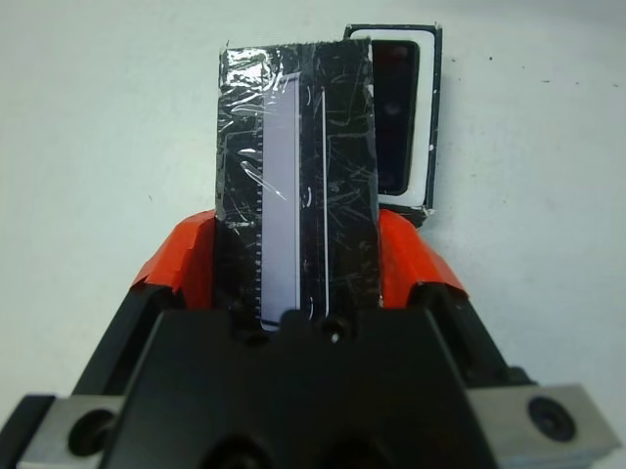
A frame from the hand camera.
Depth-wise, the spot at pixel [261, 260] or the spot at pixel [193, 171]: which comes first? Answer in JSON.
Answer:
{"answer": "spot at pixel [261, 260]"}
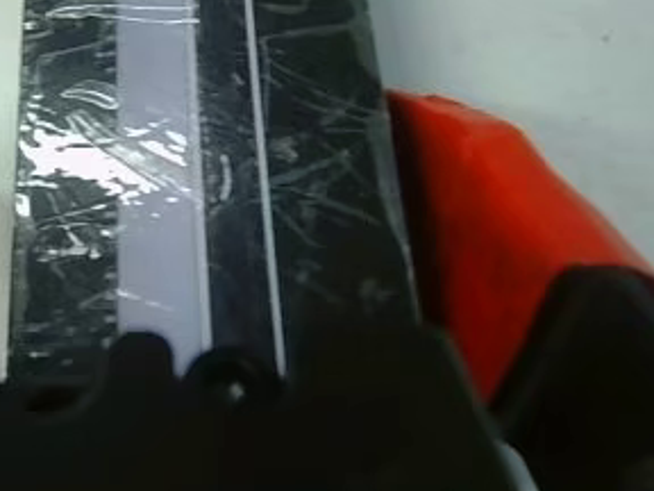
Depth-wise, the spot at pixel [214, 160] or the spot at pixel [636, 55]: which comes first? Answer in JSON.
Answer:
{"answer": "spot at pixel [214, 160]"}
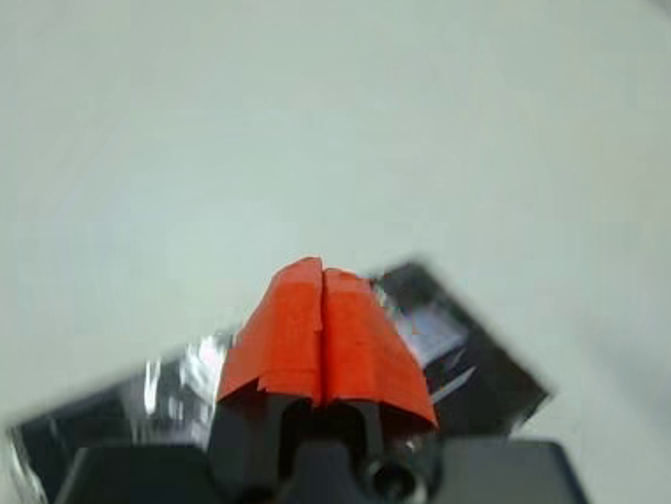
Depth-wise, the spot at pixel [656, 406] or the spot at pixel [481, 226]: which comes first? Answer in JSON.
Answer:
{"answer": "spot at pixel [656, 406]"}
